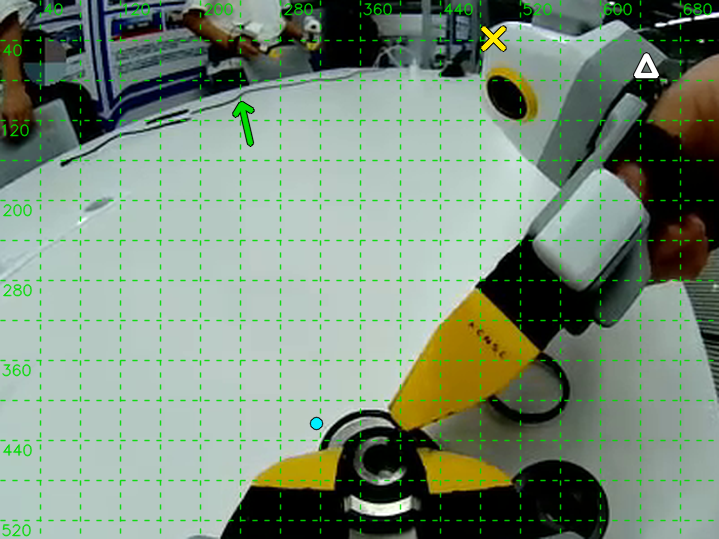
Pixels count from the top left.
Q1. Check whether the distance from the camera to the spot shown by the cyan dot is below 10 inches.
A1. yes

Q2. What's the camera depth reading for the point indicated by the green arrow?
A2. 35.6 inches

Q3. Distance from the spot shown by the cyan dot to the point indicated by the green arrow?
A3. 37.4 inches

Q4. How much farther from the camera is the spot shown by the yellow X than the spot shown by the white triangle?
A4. 1.3 inches

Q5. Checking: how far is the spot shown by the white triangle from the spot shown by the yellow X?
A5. 2.6 inches

